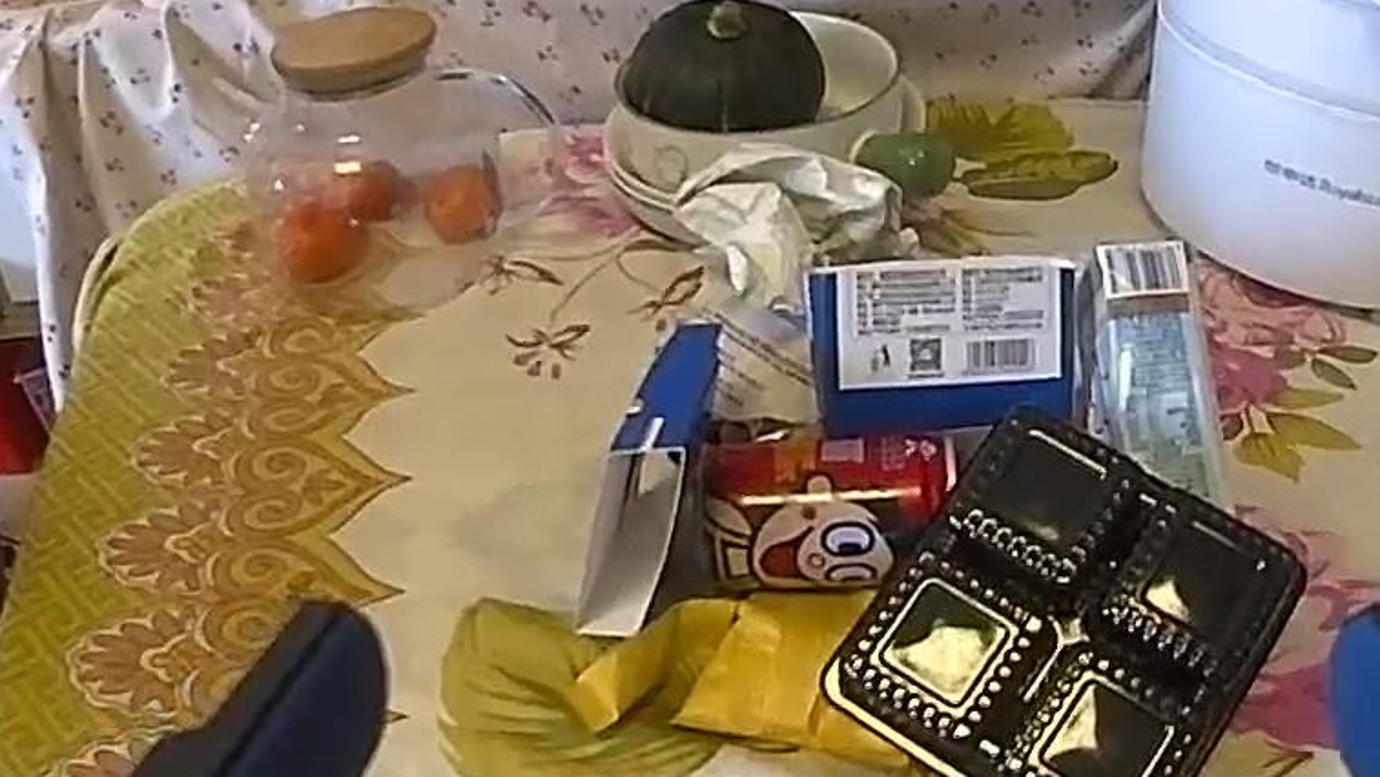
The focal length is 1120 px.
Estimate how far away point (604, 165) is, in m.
0.631
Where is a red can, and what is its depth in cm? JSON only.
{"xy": [823, 511], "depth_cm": 35.5}
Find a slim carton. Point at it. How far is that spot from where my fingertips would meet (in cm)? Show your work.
Where the fingertips would meet: at (851, 591), depth ~ 13.1 cm
Slim carton: at (1154, 362), depth ~ 36.5 cm
Forward = object depth - fingertip depth = 36.5 - 13.1 = 23.4 cm
Right of the fingertips ~ 10.1 cm
Down from the fingertips ~ -1.4 cm
Straight-line distance = sqrt(forward**2 + right**2 + down**2) = sqrt(23.4**2 + 10.1**2 + (-1.4)**2) = 25.5 cm
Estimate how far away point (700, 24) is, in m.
0.544
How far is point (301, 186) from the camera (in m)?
0.503
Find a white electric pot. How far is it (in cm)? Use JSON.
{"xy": [1360, 101], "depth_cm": 46.5}
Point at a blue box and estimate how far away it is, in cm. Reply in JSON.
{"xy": [941, 347], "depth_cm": 38.2}
